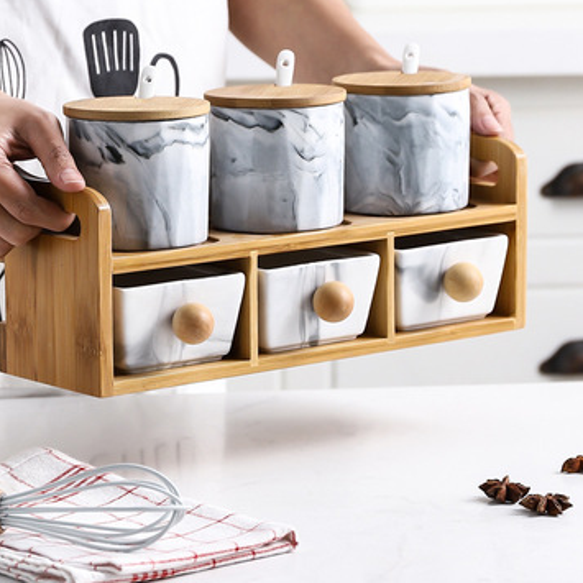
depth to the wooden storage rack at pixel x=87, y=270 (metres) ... 1.33
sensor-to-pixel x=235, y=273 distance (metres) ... 1.39
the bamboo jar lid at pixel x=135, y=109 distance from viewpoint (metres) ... 1.35
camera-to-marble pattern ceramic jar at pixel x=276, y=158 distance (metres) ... 1.41
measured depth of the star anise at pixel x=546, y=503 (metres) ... 1.32
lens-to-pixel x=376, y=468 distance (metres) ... 1.41
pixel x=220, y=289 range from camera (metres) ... 1.38
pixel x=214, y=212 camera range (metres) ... 1.43
